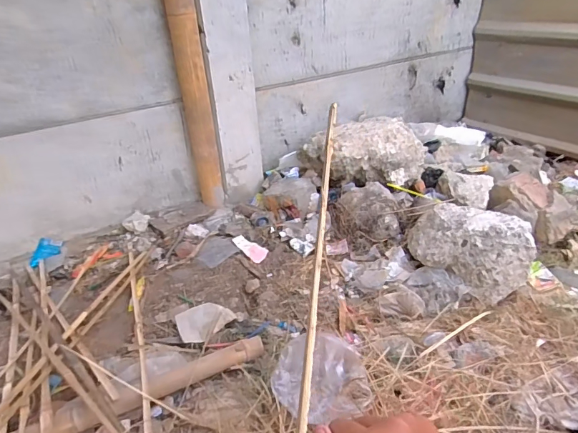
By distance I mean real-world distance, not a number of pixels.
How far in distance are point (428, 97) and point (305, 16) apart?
0.829 m

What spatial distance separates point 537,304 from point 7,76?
1600 millimetres

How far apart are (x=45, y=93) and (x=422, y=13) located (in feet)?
4.950

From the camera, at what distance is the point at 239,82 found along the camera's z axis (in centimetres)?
144.5

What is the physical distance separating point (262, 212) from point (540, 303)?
96.7cm

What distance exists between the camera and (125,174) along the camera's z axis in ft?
4.742

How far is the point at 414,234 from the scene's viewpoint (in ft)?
4.260

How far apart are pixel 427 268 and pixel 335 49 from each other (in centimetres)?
96.6

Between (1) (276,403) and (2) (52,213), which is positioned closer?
(1) (276,403)

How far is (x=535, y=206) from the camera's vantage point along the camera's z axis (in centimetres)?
129.6

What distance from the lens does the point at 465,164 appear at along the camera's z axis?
1.670 metres

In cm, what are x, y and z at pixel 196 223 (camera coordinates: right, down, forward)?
(-33.3, 2.4, 149.9)

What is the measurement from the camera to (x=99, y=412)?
0.840 m

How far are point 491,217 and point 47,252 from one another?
1.413 metres

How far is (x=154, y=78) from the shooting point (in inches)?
52.17

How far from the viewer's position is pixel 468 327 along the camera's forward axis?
3.447 feet

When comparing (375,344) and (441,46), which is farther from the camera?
(441,46)

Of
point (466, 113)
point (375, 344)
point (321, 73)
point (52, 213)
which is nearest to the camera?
point (375, 344)

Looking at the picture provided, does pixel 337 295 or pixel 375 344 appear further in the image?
pixel 337 295

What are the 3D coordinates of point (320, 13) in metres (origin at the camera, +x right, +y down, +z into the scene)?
(0.121, -0.772, 1.544)

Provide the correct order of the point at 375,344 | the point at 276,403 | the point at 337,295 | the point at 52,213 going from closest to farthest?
the point at 276,403, the point at 375,344, the point at 337,295, the point at 52,213

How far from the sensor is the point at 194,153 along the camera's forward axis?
1482 mm

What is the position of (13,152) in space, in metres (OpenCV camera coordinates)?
(-0.804, -0.188, 1.245)
